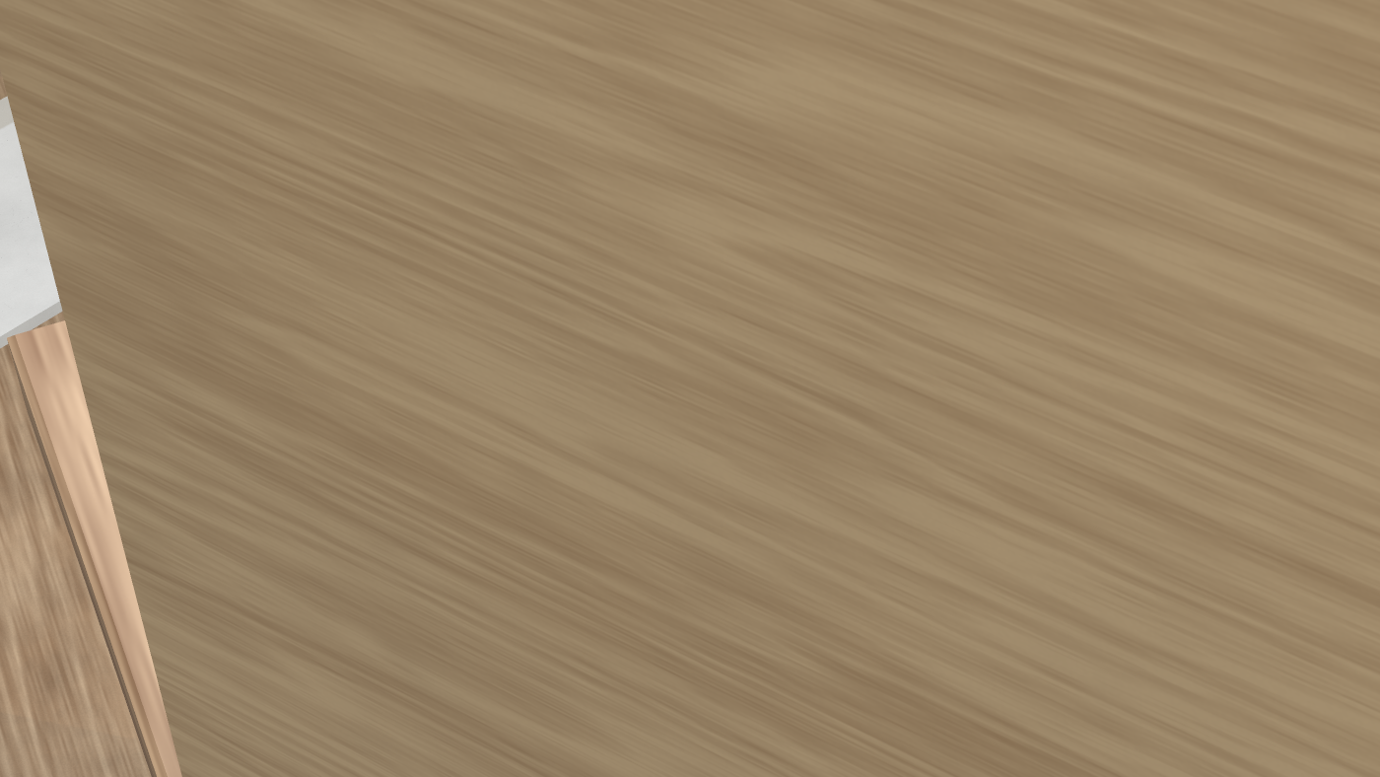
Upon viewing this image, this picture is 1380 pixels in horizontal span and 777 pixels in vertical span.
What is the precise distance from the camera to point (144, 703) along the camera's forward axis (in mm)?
614

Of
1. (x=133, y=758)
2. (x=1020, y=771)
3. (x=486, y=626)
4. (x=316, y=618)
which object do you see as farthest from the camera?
(x=133, y=758)

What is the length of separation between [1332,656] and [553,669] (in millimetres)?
147

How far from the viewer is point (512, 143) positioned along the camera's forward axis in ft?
1.23

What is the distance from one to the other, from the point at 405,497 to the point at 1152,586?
13.6cm

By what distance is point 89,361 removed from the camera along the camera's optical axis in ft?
1.56

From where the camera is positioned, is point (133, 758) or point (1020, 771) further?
point (133, 758)

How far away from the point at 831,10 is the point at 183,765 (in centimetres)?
28.2

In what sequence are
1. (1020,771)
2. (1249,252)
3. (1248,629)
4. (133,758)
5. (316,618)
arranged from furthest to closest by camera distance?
(133,758)
(316,618)
(1020,771)
(1248,629)
(1249,252)

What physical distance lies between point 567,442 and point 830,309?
6.5 cm

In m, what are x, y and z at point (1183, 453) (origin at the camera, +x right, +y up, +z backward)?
(0.059, -0.008, -0.339)

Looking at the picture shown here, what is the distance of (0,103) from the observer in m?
1.78

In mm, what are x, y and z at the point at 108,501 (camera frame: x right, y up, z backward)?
(-134, -26, -657)

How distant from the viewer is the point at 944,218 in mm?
337

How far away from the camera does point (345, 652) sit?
1.604 ft

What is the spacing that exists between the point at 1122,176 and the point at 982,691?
99 millimetres

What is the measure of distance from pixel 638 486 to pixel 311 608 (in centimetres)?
10.0

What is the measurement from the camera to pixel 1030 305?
338 mm

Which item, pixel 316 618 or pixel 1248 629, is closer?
pixel 1248 629

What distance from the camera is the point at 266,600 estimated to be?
1.620 feet

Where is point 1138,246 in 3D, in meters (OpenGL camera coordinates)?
(0.051, 0.016, -0.322)

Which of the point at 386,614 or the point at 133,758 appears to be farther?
the point at 133,758

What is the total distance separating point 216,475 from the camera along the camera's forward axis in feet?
1.56
